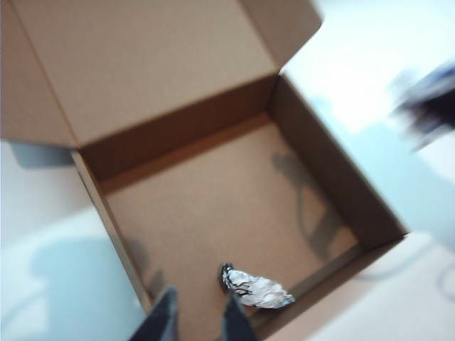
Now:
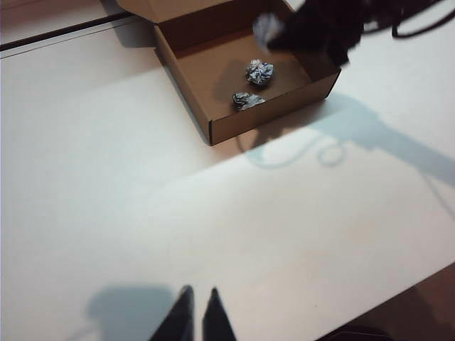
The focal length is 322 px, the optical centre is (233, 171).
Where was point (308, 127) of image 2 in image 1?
[350, 313]
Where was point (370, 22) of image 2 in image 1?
moved
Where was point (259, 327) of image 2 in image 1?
out of view
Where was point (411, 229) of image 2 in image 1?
out of view
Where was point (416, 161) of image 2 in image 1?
out of view
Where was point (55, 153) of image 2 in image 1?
out of view
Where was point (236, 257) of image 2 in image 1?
out of view
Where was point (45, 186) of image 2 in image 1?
out of view
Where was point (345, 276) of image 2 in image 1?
out of view
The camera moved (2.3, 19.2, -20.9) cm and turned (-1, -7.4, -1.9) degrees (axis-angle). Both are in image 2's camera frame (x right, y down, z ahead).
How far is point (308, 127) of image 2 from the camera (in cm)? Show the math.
In image 1: (350, 313)
Lens distortion: small
Without the rotation = (350, 313) rotated by (1, 7.4, 1.9) degrees = (393, 319)
Parallax in y = 319 - 127 = 192 px
Pixels from centre = 319 - 171 = 148 px
Depth = (focal length * move down - pixels from centre * move ahead) / parallax = (322 * 19.2 - 148 * (-20.9)) / 192 = (6182.4 - (-3093.2)) / 192 = 9275.6 / 192 = 48.3 cm
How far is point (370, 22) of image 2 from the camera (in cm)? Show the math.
In image 1: it moved, so can't triangulate
Depth by eye ~ 28.3 cm
